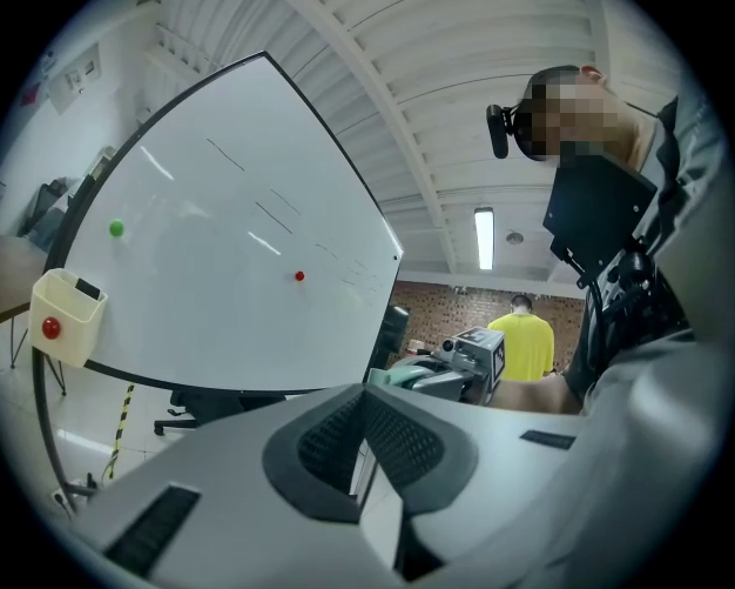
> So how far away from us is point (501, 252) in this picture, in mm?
2824 millimeters
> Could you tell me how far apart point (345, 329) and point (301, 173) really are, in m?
0.708 meters
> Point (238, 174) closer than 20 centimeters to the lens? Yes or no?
no
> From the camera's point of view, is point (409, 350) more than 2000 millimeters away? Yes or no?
yes
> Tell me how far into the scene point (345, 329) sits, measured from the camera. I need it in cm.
87.7 centimeters
